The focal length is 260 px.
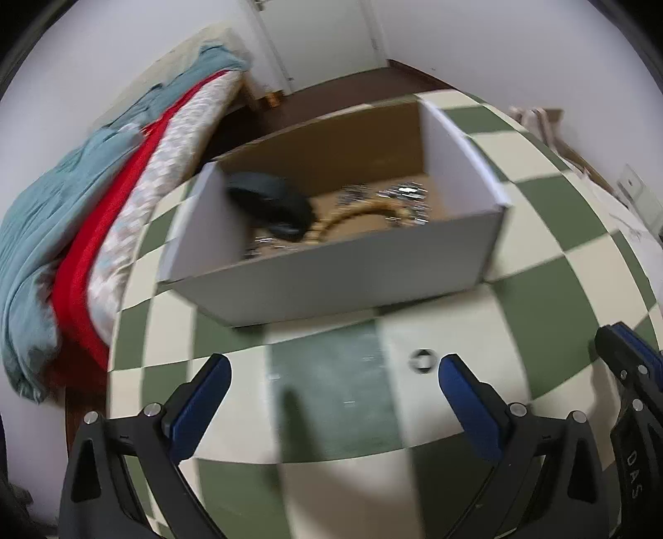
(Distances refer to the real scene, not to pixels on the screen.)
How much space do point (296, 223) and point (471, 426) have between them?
0.167 meters

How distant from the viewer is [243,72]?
124.5cm

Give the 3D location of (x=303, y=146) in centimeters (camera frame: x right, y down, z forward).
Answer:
(-2.3, -10.2, 17.3)

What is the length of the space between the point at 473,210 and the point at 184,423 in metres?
0.157

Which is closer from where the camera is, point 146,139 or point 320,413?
point 320,413

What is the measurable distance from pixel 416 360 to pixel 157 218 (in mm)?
392

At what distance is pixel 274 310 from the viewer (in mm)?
149

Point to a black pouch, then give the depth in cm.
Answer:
(269, 202), 17.1 cm

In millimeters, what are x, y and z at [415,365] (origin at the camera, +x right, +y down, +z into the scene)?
(45, 46, 129)

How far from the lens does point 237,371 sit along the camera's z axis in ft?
0.513

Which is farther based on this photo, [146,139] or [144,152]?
[146,139]

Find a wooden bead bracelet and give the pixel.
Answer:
(342, 216)

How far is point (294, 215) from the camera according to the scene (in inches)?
6.92

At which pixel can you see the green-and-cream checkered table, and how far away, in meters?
(332, 406), 0.131 meters

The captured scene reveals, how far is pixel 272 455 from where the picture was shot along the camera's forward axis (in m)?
0.123

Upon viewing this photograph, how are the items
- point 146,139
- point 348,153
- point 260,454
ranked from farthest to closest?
1. point 146,139
2. point 348,153
3. point 260,454

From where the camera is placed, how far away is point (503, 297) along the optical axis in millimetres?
130

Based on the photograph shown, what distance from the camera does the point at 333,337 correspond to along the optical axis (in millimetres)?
151

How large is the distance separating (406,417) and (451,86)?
1.555 metres

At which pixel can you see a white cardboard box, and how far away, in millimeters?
(332, 273), 116 millimeters

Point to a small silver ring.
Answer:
[422,359]

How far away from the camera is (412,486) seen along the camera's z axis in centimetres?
9.6
